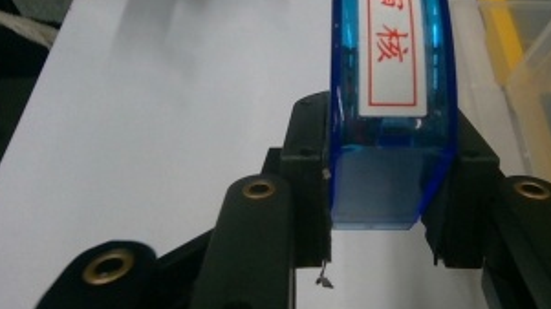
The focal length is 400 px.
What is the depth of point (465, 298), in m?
0.23
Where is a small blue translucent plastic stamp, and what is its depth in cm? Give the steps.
Location: (394, 85)
Edges: (332, 80), (454, 80)
Size in the image = 454 − 332 = 122 px
Actual size ≈ 2.2 cm
Depth = focal length × actual size / size in the image = 400 × 2.2 / 122 = 7.2 cm
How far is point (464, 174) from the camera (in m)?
0.07
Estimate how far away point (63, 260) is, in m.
0.23
